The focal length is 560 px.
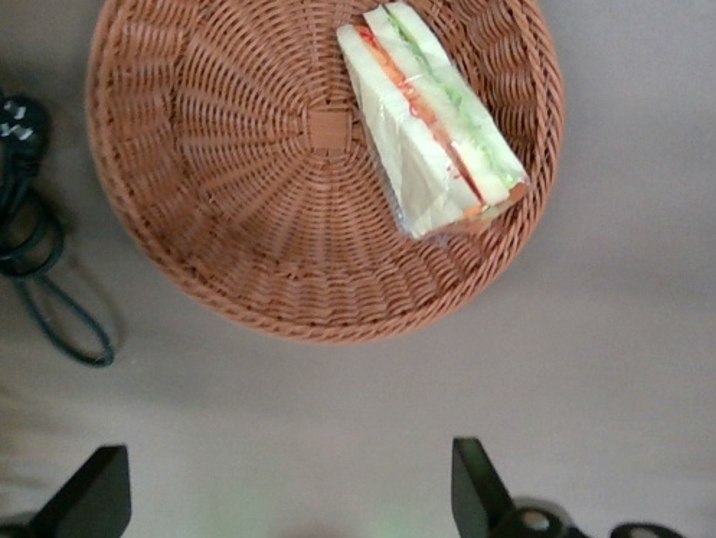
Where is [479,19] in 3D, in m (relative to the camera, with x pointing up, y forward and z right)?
(0.153, 0.333, 0.074)

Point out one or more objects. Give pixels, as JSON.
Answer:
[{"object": "coiled black cable", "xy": [20, 204]}]

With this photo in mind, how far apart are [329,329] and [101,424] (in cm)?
27.3

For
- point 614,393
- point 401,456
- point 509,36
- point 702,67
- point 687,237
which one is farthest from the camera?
point 401,456

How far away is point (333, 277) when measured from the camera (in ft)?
1.39

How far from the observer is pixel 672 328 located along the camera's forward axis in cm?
45.3

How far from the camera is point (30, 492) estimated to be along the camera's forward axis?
0.57m

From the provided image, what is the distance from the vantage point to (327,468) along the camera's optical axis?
538mm

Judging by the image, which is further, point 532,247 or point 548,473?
point 548,473

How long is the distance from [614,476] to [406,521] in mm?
204

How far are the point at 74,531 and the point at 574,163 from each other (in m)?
0.38

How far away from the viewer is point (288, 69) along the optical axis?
365 mm

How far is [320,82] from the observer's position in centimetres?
36.6

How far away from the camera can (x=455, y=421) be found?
506mm

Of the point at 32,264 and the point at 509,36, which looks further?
the point at 32,264

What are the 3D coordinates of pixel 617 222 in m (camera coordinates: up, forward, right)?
(0.035, 0.415, 0.196)

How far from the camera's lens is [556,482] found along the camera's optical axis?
0.53 metres

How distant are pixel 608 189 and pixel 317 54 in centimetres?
23.0
